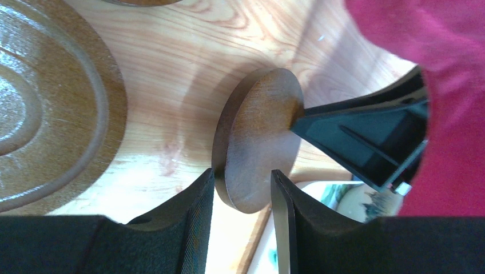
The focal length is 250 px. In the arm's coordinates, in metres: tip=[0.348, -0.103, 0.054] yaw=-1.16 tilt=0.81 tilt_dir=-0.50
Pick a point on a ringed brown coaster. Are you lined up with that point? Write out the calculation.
Ringed brown coaster: at (257, 144)
Where the gripper would land if lowered straight down: (231, 160)
Error right in the image ~ 0.024 m
Error up in the image ~ 0.004 m
Image right, in the arm's axes = (cos(yaw), sin(yaw)) = (cos(-1.16), sin(-1.16)) = (0.399, -0.917)
Image up, in the arm's axes = (-sin(yaw), cos(yaw)) = (0.917, 0.399)
Move = error right * image right + error up * image up = 0.024 * (0.399, -0.917) + 0.004 * (0.917, 0.399) = (0.013, -0.020) m
Goal = tip + move = (0.348, -0.103) + (0.013, -0.020) = (0.361, -0.123) m
Length of the move = sqrt(0.013**2 + (-0.020)**2) = 0.024 m
Lined up (within 0.02 m)? 0.024 >= 0.02, so no
